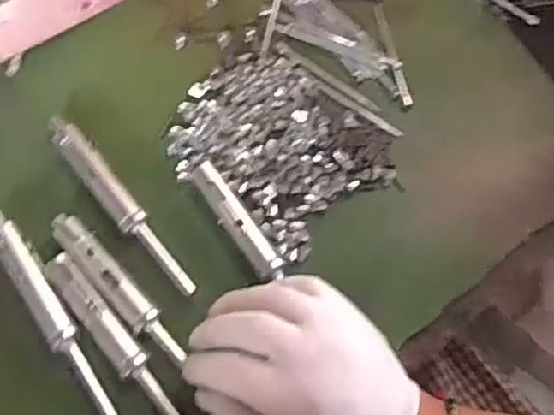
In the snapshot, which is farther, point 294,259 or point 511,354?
point 511,354

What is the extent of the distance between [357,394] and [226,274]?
4.70 inches

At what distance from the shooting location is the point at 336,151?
1.425 ft

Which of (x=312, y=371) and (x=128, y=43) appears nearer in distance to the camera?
(x=312, y=371)

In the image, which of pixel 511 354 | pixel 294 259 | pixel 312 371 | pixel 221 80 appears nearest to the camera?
pixel 312 371

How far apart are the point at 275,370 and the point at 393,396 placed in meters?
0.074

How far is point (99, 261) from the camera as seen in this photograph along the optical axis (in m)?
0.405

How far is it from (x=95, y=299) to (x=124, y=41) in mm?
196

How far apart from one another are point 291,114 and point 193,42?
0.094m

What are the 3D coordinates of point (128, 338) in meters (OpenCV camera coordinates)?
(-0.088, 0.077, 0.386)

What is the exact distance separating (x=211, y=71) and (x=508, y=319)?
365mm

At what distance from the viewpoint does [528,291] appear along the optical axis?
2.011ft

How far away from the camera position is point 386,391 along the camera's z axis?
1.154 ft

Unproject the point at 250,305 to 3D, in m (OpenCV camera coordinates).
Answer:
(-0.014, 0.053, 0.350)

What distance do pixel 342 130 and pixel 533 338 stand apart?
0.297 metres

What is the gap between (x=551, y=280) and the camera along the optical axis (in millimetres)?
609

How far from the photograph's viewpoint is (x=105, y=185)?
42.2cm

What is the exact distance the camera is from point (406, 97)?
1.480ft

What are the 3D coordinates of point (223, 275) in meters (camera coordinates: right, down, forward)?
(-0.034, 0.043, 0.411)

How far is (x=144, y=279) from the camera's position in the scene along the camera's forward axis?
40.7cm

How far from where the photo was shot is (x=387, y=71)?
457 millimetres

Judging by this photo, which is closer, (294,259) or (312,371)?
(312,371)

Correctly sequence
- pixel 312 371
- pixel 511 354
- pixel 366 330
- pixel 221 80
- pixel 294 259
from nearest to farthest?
pixel 312 371 < pixel 366 330 < pixel 294 259 < pixel 221 80 < pixel 511 354
